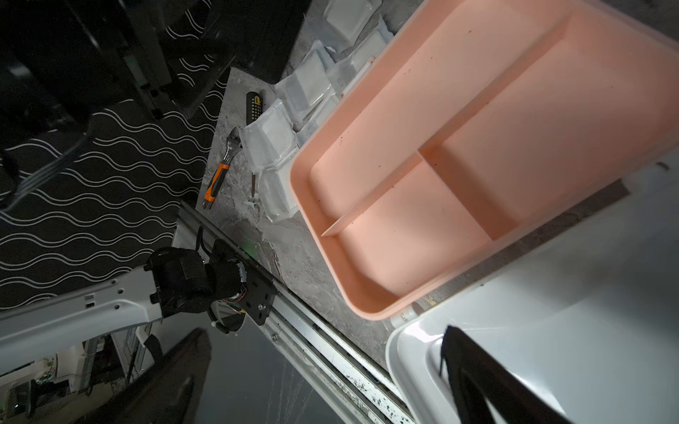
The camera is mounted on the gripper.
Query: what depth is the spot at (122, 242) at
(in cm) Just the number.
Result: 55.6
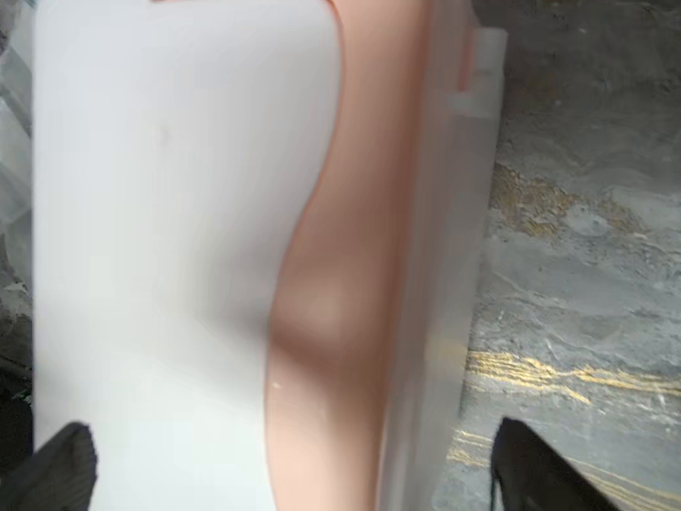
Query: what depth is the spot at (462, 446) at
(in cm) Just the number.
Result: 26.9
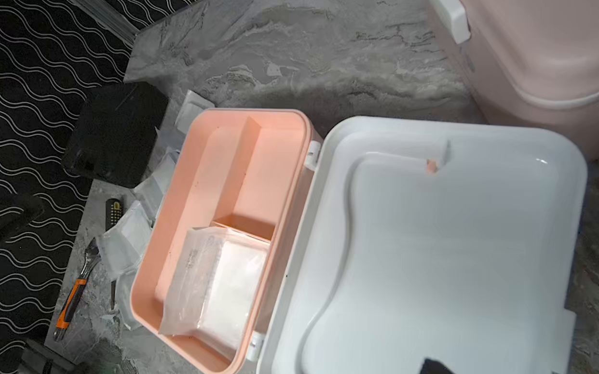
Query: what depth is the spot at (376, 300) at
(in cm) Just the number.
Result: 24.0
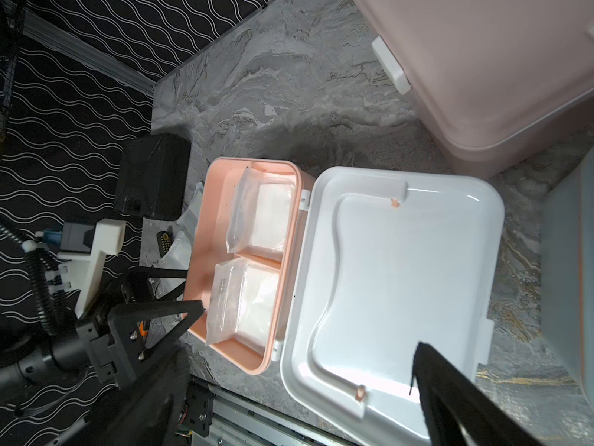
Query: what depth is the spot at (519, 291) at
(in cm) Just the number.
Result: 24.9
